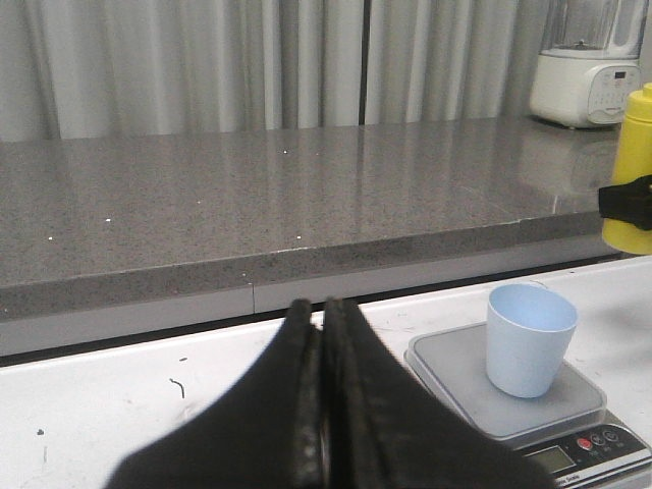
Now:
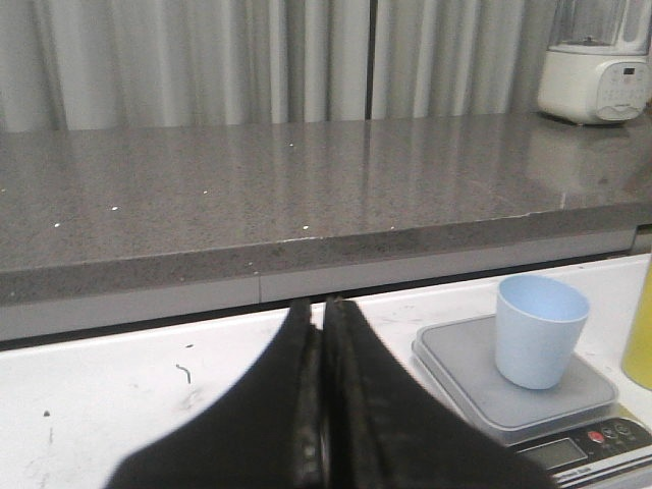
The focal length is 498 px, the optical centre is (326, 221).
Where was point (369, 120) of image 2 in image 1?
[362, 126]
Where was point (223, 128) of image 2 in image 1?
[217, 136]
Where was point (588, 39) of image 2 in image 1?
[579, 43]
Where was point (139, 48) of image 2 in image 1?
[131, 56]
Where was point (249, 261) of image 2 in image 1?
[242, 272]
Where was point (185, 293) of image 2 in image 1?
[179, 305]
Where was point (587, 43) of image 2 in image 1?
[578, 47]
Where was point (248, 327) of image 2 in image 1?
[242, 338]
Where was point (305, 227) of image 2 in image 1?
[298, 237]
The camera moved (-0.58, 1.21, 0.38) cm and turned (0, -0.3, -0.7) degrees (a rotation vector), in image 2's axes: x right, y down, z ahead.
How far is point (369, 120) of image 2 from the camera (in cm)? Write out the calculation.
Same point in image 1: (362, 126)
Lens distortion: small
Corrected for the turn = (362, 126) rotated by (0, 0.3, 0.7) degrees = (366, 126)
Shift in y = 126 - 120 = 6 px, too small to triangulate
Depth ~ 124.1 cm
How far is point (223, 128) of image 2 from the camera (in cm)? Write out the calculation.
Same point in image 1: (217, 136)
Lens distortion: small
Corrected for the turn = (217, 136) rotated by (0, 0.3, 0.7) degrees = (221, 135)
Shift in y = 135 - 128 = 7 px, too small to triangulate
Depth ~ 112.4 cm
